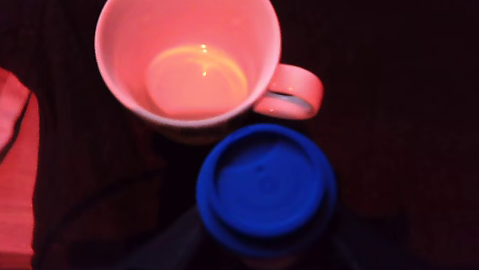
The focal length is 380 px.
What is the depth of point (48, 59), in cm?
23.4
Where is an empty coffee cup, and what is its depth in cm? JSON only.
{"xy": [187, 42], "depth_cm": 23.4}
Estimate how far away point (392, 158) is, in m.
0.253
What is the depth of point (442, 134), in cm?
26.1
